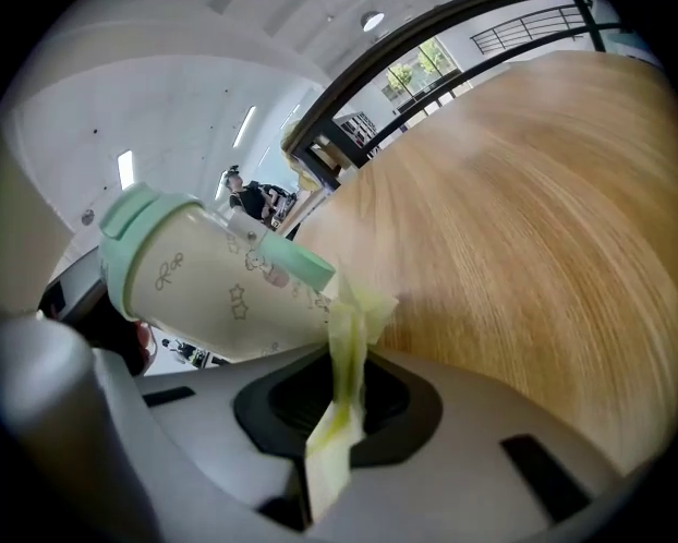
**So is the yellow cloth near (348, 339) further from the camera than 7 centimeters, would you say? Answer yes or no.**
Yes.

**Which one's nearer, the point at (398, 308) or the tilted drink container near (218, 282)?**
Comparing the point at (398, 308) and the tilted drink container near (218, 282), the smaller distance from the camera belongs to the tilted drink container near (218, 282).

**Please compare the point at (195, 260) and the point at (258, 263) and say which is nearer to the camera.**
Comparing the point at (195, 260) with the point at (258, 263), the nearer to the camera is the point at (195, 260).

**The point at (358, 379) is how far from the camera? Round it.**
The depth of the point at (358, 379) is 8 centimeters.

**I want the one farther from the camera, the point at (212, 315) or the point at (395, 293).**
Of the point at (212, 315) and the point at (395, 293), the one sitting further away is the point at (395, 293).

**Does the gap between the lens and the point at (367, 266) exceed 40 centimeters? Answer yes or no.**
No.

